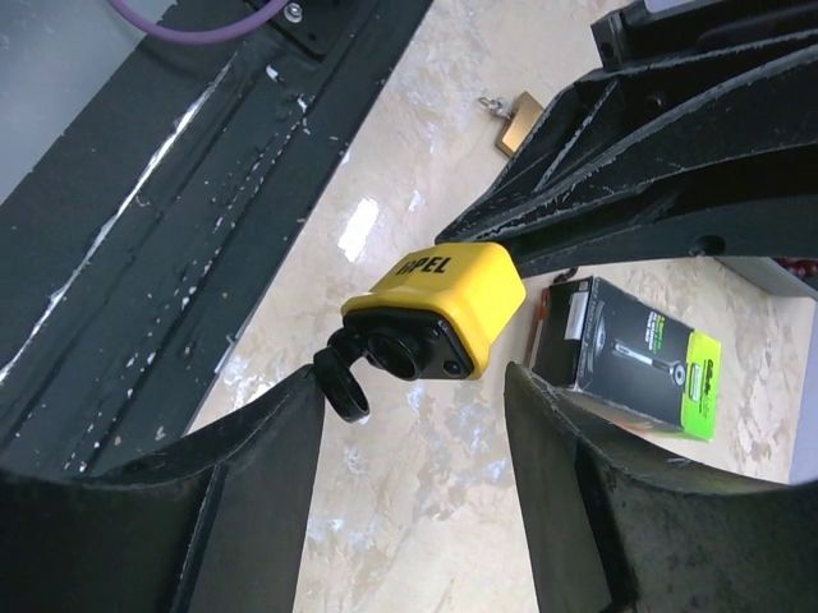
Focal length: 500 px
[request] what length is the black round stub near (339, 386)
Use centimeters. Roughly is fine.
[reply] Around 2 cm, longest side.
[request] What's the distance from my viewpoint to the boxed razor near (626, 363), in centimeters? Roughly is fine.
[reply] It's 41 cm away.
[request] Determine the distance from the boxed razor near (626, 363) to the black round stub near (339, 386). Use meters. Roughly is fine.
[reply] My estimate is 0.34 m.
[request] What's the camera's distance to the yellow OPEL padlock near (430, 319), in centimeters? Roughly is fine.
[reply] That's 13 cm.
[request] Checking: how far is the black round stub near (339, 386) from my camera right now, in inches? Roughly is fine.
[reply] The black round stub near (339, 386) sits about 5 in away.
